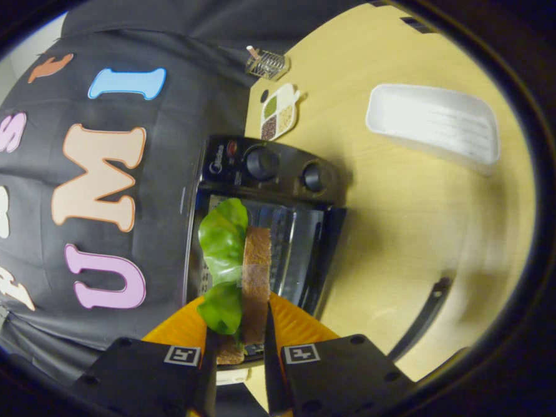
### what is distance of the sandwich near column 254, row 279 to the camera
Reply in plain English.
Looking through the camera, the sandwich near column 254, row 279 is about 11.3 centimetres away.

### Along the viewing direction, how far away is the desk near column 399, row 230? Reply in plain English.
The desk near column 399, row 230 has a depth from the camera of 19.8 centimetres.

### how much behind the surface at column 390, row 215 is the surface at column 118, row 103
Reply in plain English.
The additional distance from the camera to the surface at column 118, row 103, beyond the surface at column 390, row 215, is 21.9 centimetres.

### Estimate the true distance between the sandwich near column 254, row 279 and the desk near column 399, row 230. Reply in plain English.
A string stretched from the sandwich near column 254, row 279 to the desk near column 399, row 230 would measure 17.3 centimetres.

